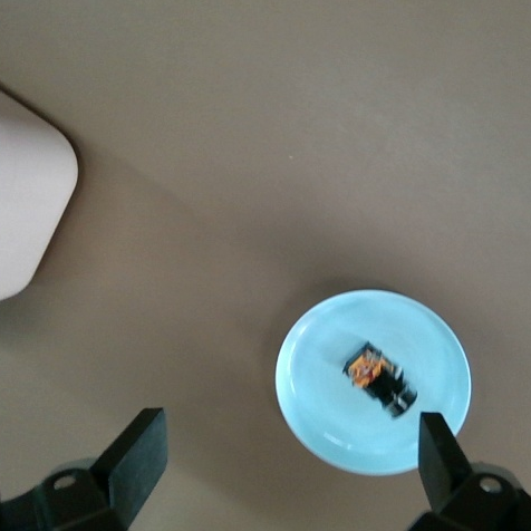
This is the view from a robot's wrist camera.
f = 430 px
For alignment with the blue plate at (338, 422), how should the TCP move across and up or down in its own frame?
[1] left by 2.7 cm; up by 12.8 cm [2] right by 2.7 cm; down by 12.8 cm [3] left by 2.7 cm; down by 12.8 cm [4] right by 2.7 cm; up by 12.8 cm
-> [2] right by 2.7 cm; down by 12.8 cm
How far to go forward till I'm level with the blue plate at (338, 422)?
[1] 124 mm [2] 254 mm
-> [2] 254 mm
